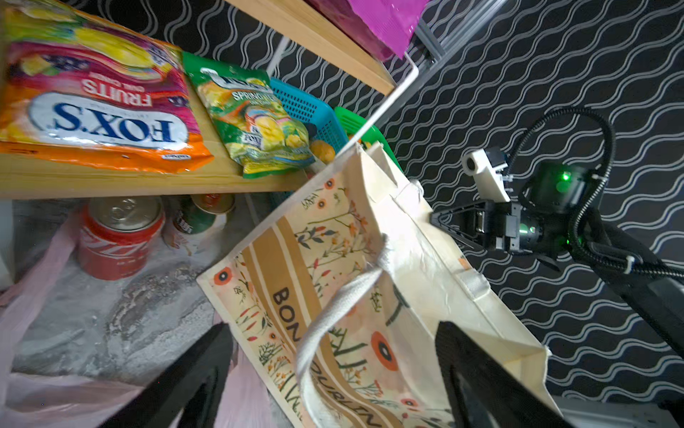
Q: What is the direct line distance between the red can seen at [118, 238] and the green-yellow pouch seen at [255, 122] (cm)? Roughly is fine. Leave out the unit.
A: 18
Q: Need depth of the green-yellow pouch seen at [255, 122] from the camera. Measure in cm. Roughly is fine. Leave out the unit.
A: 30
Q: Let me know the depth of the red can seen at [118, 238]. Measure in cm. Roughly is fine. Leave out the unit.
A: 22
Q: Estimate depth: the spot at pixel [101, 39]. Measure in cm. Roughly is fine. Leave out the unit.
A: 21
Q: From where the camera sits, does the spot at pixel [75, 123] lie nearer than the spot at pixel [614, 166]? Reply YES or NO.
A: YES.
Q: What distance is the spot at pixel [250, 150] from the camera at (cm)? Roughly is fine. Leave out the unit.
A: 29
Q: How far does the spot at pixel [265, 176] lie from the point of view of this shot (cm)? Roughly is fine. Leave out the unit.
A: 29
